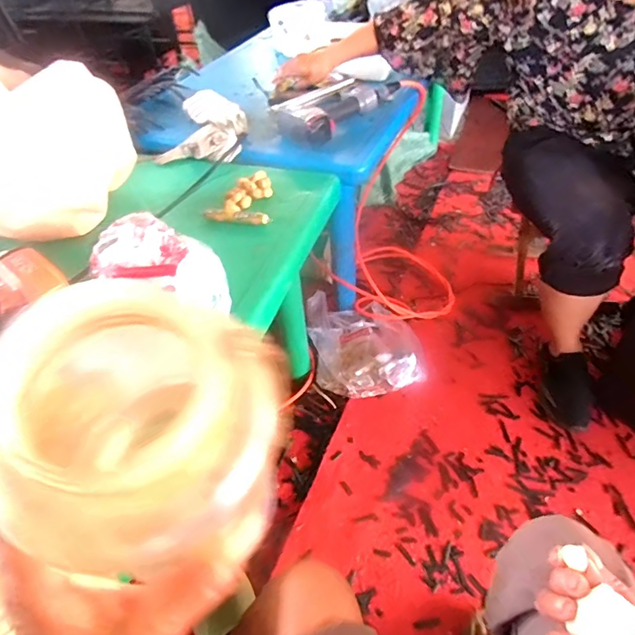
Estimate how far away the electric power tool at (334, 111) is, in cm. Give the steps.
Edge pixels: (275, 120), (400, 87)
Real size across the view ≈ 26.5 cm
Size in pixels = √((400 − 275)² + (120 − 87)²) = 129 px
Focal length ≈ 470 px
Depth = focal length × real size ÷ size in pixels = 470 × 26.5 ÷ 129 = 96.6 cm
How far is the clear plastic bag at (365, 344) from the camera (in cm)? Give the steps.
Edge pixels: (312, 344), (420, 344)
Real size across the view ≈ 26.4 cm
Size in pixels = 420 − 312 = 108 px
Depth = focal length × real size ÷ size in pixels = 470 × 26.4 ÷ 108 = 114.9 cm
